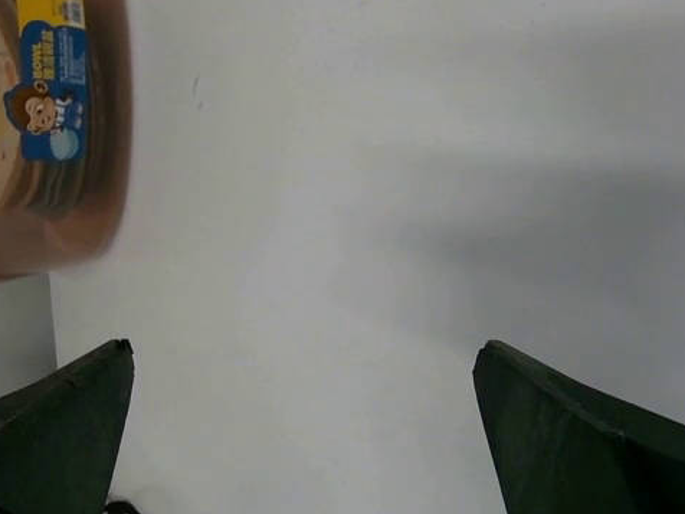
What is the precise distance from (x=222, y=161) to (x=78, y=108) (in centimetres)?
14.1

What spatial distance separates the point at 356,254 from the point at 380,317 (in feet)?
0.128

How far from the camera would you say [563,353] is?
9.87 inches

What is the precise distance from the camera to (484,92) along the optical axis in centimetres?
26.1

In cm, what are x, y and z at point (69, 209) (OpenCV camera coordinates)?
(-24.2, -4.2, 49.1)

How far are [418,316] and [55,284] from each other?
0.557 m

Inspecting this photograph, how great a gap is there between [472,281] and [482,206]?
37 millimetres

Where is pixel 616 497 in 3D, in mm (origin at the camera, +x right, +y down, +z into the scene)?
(40, 35, 83)

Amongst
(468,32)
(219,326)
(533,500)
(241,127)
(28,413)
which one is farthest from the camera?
(219,326)

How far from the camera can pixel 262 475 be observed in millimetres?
427

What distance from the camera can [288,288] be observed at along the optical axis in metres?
0.376

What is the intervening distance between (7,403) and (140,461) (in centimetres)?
54.6

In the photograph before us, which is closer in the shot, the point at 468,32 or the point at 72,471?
the point at 72,471

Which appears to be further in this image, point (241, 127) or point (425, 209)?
point (241, 127)

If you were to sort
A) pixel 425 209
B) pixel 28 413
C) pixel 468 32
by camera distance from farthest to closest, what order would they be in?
pixel 425 209 > pixel 468 32 > pixel 28 413

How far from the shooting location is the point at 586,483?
9.2 centimetres

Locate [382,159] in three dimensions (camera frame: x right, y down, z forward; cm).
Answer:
(2.1, -5.2, 30.7)

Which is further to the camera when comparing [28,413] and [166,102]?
[166,102]

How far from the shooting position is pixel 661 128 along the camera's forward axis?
0.214 m

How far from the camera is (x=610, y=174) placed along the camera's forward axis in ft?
0.750

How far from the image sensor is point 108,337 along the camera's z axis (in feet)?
1.962

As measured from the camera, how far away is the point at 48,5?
0.415m

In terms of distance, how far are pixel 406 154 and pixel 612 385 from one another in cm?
14.4
